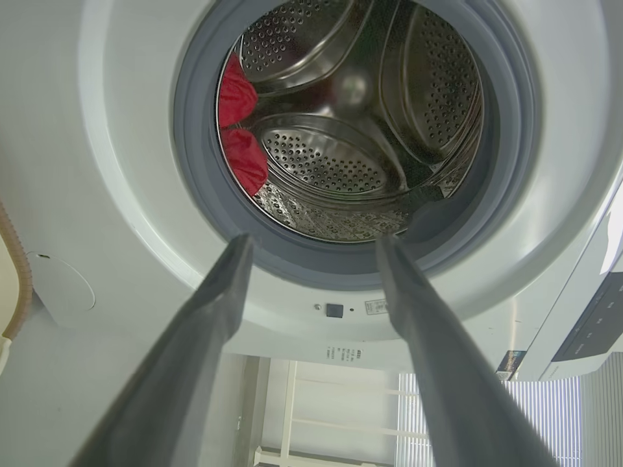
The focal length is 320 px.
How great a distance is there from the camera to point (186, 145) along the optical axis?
331 millimetres

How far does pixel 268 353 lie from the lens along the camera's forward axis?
18.65 inches

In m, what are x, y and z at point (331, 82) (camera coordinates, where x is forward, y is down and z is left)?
(0.628, -0.300, -0.039)

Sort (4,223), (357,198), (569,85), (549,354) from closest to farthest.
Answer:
(569,85) → (4,223) → (549,354) → (357,198)

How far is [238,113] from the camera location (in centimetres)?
46.0

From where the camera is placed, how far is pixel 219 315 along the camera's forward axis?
8.7 cm

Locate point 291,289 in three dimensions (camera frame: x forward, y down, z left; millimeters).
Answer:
(425, 74, 26)

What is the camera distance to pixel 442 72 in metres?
0.569

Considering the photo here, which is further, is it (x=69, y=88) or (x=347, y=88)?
(x=347, y=88)

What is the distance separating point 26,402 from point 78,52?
21.34 inches

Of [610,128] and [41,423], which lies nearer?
[610,128]

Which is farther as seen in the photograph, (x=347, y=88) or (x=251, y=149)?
(x=347, y=88)

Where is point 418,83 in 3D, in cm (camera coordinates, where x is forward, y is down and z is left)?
(59.1, -28.3, -20.2)

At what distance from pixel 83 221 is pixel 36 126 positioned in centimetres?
11.3

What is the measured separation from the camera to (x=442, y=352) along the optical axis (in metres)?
0.068

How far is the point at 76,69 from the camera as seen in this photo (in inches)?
11.17

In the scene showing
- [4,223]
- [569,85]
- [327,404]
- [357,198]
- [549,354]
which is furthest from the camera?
[327,404]

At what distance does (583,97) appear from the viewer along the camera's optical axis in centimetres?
25.2

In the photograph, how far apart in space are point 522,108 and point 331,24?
0.445m

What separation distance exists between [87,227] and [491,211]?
45.8cm

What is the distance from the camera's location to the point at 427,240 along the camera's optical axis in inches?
15.07

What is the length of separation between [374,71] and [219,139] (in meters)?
0.362

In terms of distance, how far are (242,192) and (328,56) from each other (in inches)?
13.65
